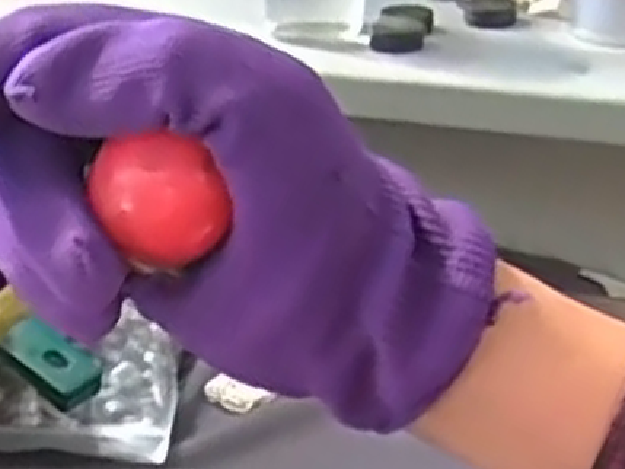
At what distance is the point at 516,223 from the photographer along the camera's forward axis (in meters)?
0.78

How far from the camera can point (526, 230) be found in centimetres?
77.9

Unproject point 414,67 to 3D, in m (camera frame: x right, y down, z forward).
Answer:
(0.058, -0.095, 0.634)

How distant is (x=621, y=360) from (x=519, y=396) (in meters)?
0.03

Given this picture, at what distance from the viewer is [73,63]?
0.773 ft

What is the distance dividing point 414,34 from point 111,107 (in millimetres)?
453

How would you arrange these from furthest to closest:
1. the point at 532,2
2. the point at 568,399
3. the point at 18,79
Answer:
the point at 532,2 → the point at 568,399 → the point at 18,79

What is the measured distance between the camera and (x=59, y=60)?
0.772 feet

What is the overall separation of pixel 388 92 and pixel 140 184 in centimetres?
39.4

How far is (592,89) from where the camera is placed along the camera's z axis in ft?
1.95

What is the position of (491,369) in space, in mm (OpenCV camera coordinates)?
(43, 33, 274)

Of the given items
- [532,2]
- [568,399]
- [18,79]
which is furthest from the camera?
[532,2]

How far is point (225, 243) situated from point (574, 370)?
0.09 m

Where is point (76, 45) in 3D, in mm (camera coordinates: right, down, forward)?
(-51, -41, 236)

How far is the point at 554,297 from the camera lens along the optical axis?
0.918 feet

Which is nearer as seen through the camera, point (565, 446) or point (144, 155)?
point (144, 155)

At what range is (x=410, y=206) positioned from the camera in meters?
0.27

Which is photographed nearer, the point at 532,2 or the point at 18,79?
the point at 18,79

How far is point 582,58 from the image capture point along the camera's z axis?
0.64m

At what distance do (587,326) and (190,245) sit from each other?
10.3cm

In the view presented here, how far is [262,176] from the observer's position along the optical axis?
0.789 ft
